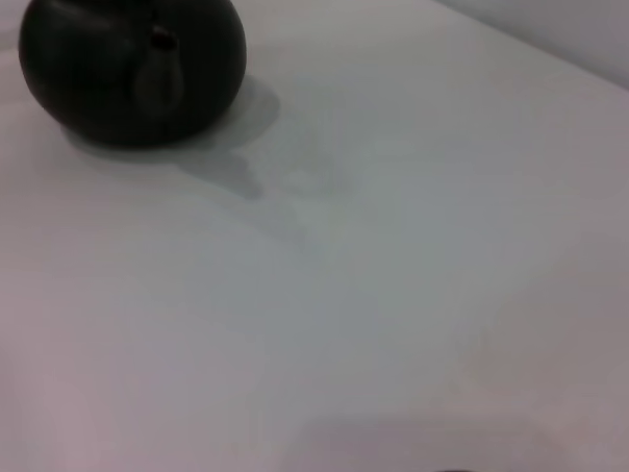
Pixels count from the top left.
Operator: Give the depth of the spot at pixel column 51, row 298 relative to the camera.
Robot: about 11.1 inches
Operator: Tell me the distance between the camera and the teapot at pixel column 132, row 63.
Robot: about 12.8 inches
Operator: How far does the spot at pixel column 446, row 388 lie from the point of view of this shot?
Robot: about 9.5 inches
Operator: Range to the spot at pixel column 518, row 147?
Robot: about 14.7 inches
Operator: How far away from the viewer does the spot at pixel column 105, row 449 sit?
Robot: about 8.8 inches
